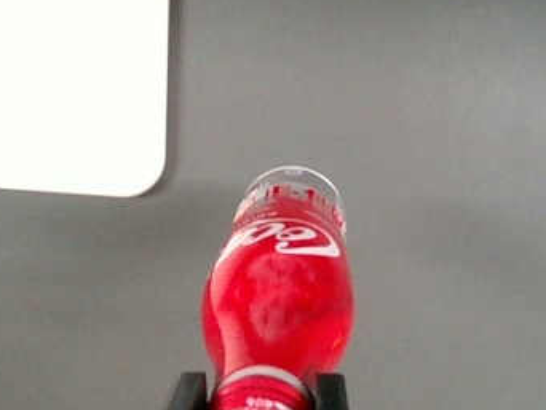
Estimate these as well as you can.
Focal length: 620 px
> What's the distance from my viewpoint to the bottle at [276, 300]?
182 mm, roughly.
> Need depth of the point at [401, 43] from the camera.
Roughly 471 mm.
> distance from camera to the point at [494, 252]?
Close to 500 mm.
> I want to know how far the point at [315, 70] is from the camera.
479 mm, roughly.
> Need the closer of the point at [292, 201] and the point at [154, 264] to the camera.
The point at [292, 201] is in front.
